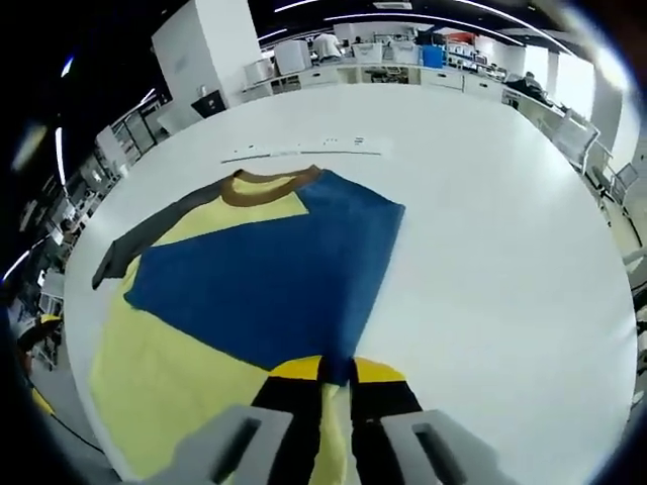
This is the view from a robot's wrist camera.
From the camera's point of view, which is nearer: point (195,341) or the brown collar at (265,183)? Point (195,341).
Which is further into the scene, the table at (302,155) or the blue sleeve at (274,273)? The table.
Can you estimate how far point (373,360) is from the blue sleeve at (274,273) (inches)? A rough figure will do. 4 inches.
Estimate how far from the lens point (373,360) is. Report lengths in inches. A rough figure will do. 5 inches.
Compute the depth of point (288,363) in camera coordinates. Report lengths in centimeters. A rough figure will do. 9 centimeters.
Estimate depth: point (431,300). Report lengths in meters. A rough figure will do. 0.13 meters.
